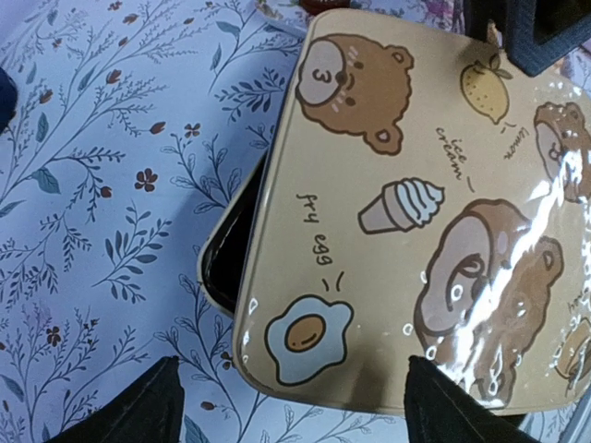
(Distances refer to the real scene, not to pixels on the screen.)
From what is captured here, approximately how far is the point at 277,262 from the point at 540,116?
0.15 meters

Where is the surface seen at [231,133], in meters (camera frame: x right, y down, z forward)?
(-0.040, -0.055, 0.199)

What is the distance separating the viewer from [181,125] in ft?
0.66

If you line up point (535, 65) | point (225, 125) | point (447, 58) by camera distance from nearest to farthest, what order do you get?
point (535, 65)
point (447, 58)
point (225, 125)

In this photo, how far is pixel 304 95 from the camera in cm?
12.6

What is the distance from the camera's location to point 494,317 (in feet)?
0.35

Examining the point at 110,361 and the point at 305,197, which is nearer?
the point at 305,197

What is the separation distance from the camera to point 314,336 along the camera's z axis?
108 millimetres

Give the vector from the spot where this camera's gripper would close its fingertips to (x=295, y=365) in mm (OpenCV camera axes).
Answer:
(0, 2, 11)

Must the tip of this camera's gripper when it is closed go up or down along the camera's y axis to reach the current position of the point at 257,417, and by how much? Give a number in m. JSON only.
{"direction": "down", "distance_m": 0.064}

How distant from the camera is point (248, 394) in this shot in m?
0.16

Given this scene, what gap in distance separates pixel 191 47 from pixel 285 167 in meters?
0.17

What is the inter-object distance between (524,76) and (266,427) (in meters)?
0.25

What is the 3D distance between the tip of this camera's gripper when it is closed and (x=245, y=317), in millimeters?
28

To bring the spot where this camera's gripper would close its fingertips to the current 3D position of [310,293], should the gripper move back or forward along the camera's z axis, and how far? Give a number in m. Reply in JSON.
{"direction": "forward", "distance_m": 0.018}

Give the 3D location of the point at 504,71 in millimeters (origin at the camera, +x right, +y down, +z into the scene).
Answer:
(113, -78, 130)

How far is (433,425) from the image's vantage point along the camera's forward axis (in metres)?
0.07

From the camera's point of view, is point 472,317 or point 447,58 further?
point 447,58

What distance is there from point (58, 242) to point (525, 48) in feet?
0.94

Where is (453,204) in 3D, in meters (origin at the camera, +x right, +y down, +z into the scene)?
(0.066, -0.005, 0.118)

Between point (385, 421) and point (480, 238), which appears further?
point (385, 421)

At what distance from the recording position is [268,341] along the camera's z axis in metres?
0.11

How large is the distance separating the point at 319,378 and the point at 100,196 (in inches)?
7.01

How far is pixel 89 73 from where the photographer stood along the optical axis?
0.21m

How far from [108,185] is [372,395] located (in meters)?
0.20

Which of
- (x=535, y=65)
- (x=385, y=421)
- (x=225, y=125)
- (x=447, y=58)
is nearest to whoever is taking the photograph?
(x=535, y=65)

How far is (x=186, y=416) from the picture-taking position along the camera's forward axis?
155 millimetres
